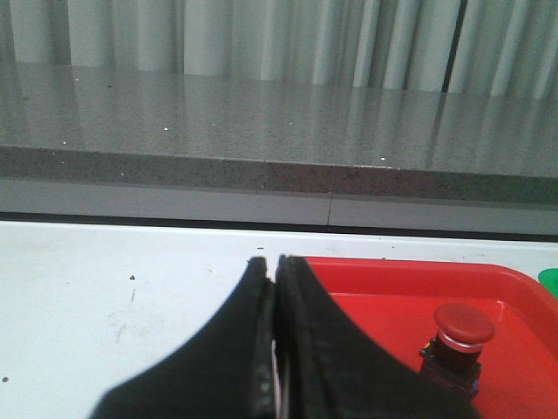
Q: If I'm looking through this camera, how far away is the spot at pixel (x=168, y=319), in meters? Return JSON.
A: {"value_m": 0.382}
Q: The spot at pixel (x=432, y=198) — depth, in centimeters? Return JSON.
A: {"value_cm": 54.1}
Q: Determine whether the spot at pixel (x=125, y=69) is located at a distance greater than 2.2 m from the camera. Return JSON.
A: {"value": false}
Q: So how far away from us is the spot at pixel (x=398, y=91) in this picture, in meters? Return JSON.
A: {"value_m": 1.095}
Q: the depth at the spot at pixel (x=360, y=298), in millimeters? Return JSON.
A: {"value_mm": 425}
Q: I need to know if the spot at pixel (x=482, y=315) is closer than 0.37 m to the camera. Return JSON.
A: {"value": true}
